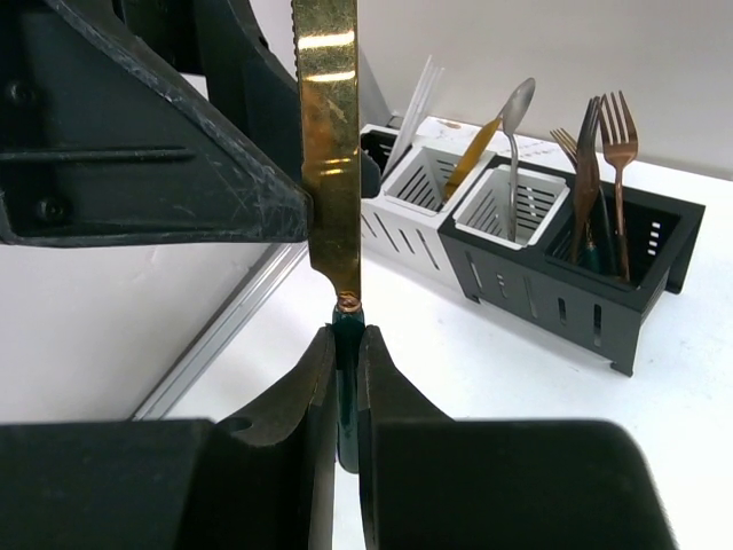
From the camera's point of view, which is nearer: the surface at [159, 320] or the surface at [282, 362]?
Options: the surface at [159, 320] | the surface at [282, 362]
the surface at [282, 362]
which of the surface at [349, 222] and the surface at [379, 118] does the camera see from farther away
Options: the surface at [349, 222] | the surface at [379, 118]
the surface at [379, 118]
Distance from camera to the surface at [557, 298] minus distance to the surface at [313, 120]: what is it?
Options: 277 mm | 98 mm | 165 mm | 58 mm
277 mm
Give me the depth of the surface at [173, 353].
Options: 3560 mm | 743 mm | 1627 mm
743 mm
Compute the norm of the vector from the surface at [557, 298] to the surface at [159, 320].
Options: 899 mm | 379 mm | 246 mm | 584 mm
584 mm
